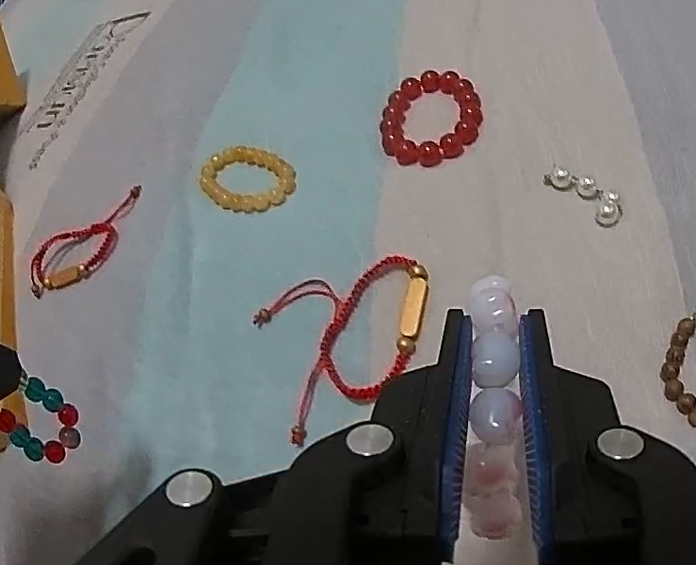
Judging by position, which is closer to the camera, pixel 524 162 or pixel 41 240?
pixel 524 162

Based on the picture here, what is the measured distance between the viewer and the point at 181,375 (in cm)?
31.1

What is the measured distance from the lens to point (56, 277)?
0.375 metres

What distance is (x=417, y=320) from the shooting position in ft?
0.896

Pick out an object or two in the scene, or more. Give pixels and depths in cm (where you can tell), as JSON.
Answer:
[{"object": "glossy red bead bracelet", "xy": [431, 118]}, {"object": "pale pink bead bracelet", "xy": [493, 375]}, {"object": "round yellow bead bracelet", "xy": [248, 179]}, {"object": "pearls", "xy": [587, 191], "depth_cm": 28.2}]

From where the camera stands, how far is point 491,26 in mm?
393

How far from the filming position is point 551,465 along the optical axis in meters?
0.075

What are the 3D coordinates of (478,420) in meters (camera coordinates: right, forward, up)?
(0.027, 0.121, -0.030)

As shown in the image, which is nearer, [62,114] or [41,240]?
[41,240]

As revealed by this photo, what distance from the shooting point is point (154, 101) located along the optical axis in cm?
47.9

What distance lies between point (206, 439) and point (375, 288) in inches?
4.66

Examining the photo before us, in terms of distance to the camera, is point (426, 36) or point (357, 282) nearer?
point (357, 282)

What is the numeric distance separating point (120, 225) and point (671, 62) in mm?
393

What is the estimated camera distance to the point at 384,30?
0.430m

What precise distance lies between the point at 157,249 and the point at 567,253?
0.828 feet

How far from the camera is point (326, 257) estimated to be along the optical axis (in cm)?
31.8

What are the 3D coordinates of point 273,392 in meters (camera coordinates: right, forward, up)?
(-0.039, 0.287, -0.055)

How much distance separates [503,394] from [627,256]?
174 millimetres
